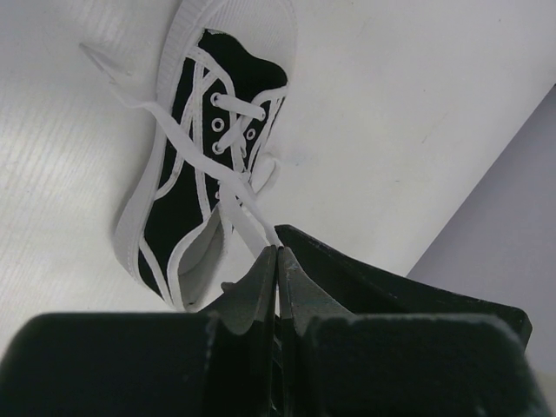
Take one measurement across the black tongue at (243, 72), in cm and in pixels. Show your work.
True size ≈ 5.8 cm
Edges: (198, 44), (269, 89)
Apparent size = √((269 − 198)² + (89 − 44)²) = 84 px
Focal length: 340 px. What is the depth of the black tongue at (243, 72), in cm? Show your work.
Depth = focal length × true size ÷ apparent size = 340 × 5.8 ÷ 84 = 23.5 cm
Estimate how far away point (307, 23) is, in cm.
27.6
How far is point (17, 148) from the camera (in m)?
0.21
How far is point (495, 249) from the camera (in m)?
0.68
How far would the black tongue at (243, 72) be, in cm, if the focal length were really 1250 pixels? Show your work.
Depth = focal length × true size ÷ apparent size = 1250 × 5.8 ÷ 84 = 86.3 cm
